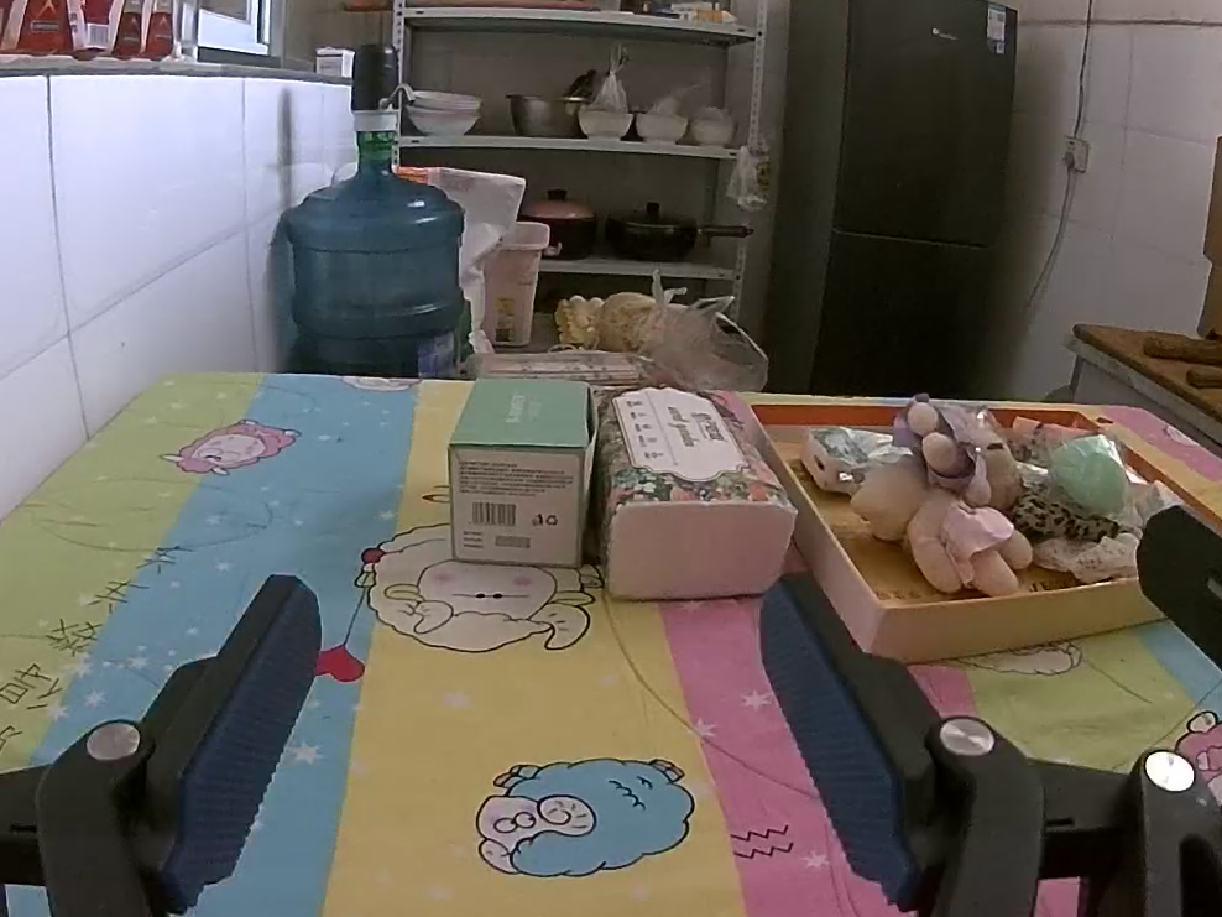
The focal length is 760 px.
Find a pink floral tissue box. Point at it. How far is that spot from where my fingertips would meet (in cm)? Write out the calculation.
Where the fingertips would meet: pixel (543, 582), depth ≈ 13.1 cm
Pink floral tissue box: pixel (693, 511), depth ≈ 32.3 cm
Ahead = object depth − fingertip depth = 32.3 − 13.1 = 19.2 cm
Right of the fingertips ≈ 6.5 cm
Down from the fingertips ≈ 2.0 cm
Straight-line distance = √(ahead² + right² + down²) = √(19.2² + 6.5² + 2.0²) = 20.4 cm
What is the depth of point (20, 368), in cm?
40.6
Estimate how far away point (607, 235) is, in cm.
218.4
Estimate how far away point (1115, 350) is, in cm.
103.1
